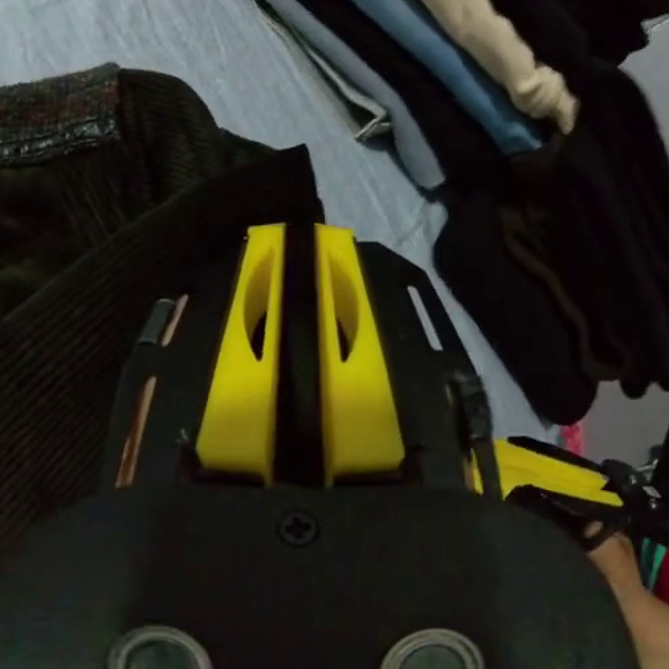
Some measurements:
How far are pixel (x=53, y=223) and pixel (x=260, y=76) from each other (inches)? 6 inches.
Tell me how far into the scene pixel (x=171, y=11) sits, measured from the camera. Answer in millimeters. 146 millimeters.
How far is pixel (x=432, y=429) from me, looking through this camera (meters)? 0.07 meters.
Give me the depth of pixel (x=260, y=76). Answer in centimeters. 19 centimeters.
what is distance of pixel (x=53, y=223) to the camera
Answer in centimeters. 10 centimeters.
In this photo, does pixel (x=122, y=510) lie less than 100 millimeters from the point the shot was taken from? Yes.
